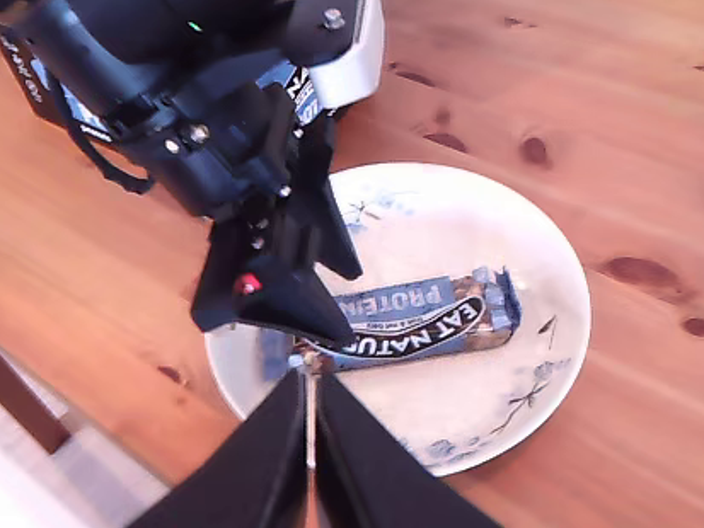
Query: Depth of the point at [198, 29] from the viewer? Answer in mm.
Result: 258 millimetres
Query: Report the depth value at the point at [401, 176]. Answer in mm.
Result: 457 millimetres
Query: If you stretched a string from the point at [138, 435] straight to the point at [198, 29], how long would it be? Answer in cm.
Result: 23.8 centimetres
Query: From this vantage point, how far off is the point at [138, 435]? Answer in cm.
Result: 41.1 centimetres
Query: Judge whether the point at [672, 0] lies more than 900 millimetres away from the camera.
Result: no
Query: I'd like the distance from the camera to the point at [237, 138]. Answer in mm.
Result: 303 millimetres
